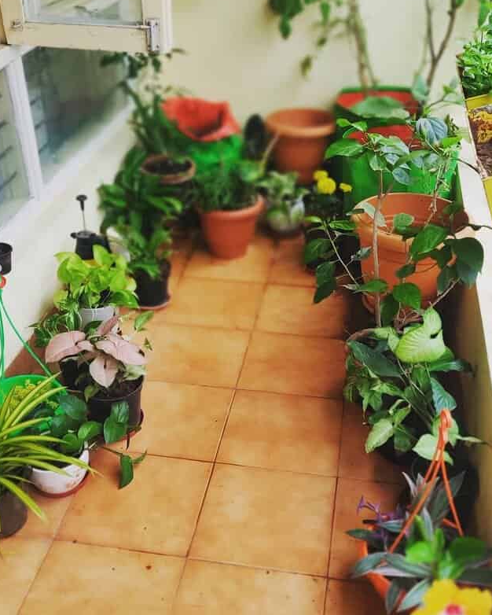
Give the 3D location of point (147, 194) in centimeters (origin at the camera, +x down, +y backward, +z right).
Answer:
(-51, -334, -45)

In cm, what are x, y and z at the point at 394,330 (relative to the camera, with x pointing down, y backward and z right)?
(7, -225, 46)

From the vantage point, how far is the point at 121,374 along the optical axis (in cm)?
236

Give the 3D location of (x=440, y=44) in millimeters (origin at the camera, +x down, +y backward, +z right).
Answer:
(-1280, -3622, 947)

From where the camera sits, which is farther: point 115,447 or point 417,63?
point 417,63

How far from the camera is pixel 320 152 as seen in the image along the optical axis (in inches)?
152

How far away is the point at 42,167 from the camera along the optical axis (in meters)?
2.97

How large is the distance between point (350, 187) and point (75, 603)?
165cm

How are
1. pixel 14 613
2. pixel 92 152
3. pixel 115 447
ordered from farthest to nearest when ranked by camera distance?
pixel 92 152, pixel 115 447, pixel 14 613

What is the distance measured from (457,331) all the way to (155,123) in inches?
73.2

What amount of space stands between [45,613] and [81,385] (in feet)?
2.41

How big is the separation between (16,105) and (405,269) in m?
1.53

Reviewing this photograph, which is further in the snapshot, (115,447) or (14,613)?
(115,447)

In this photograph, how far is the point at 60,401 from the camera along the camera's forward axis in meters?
2.23

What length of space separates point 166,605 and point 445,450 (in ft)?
2.91

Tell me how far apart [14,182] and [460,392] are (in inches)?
70.2

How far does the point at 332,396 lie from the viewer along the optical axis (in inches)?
104

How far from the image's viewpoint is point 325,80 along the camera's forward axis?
3.83m

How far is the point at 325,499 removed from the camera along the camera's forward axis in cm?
224

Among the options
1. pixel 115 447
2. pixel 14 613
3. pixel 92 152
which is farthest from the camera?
pixel 92 152

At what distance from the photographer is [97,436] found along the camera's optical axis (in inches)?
95.0

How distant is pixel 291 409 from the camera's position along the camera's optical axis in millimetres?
2594

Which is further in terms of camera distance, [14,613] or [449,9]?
[449,9]
